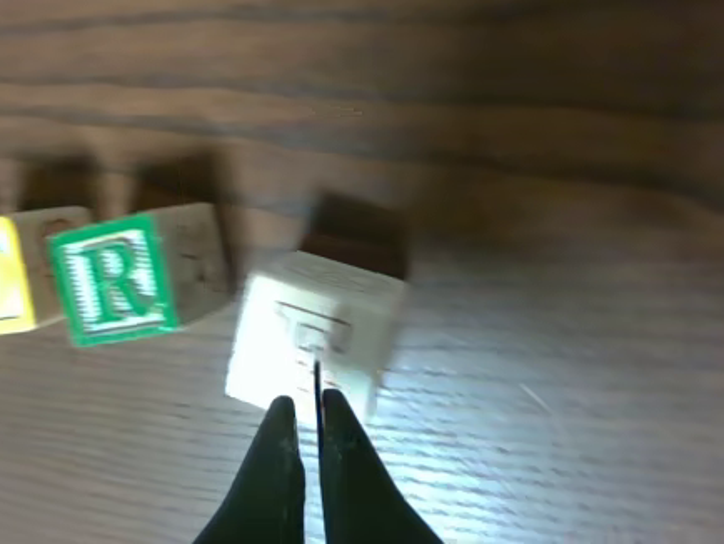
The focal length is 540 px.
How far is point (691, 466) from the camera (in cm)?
11.8
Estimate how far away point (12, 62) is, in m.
0.163
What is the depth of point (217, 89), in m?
0.143
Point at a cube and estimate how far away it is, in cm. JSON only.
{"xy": [321, 307], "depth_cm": 11.0}
